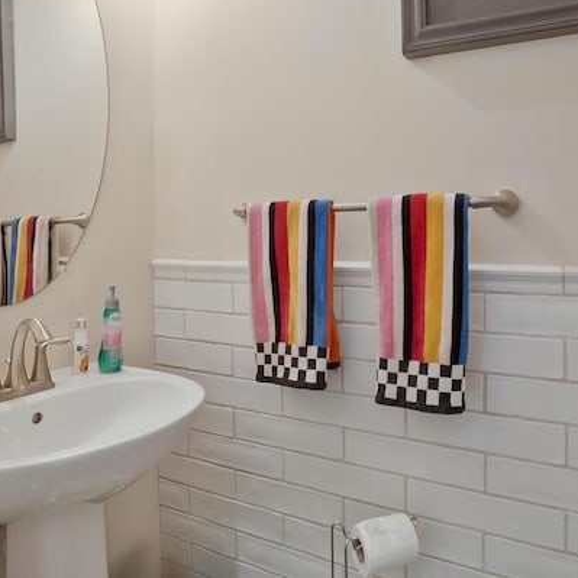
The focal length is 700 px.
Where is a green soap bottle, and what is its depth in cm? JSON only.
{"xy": [110, 335], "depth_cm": 130.4}
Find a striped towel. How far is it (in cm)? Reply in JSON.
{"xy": [422, 299], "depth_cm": 111.4}
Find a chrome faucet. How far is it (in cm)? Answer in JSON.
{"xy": [15, 365], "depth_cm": 119.8}
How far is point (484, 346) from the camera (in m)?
1.144
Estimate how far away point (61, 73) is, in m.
1.320
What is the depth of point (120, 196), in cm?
144.6
